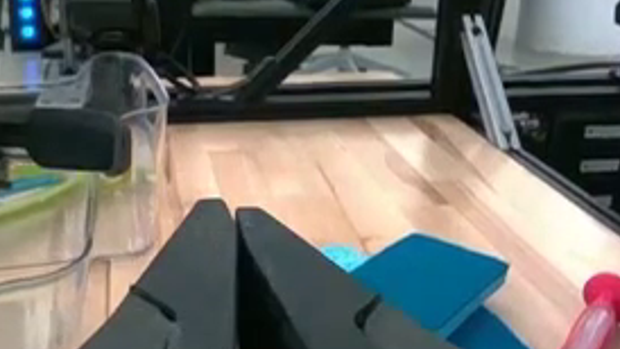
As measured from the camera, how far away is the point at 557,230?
0.555 meters

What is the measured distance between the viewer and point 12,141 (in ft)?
1.069

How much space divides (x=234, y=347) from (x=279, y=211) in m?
0.506

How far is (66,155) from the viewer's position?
1.077 ft

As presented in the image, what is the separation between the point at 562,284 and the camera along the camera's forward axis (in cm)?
49.1

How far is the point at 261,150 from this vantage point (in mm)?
676

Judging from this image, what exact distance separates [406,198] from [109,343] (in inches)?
21.52

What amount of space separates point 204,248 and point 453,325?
1.132 feet

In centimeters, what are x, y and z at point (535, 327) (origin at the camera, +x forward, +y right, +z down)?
(45.7, 12.5, 8.6)

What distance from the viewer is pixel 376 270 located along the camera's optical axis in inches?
18.05

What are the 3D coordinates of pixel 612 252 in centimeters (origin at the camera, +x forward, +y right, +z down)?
(52.8, 19.3, 4.9)

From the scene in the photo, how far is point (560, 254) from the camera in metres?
0.522

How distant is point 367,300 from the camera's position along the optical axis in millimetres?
78

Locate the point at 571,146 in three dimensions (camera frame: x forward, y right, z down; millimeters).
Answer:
(987, 319, -39)

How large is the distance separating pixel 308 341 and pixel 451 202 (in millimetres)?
536

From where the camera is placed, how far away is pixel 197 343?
66 millimetres
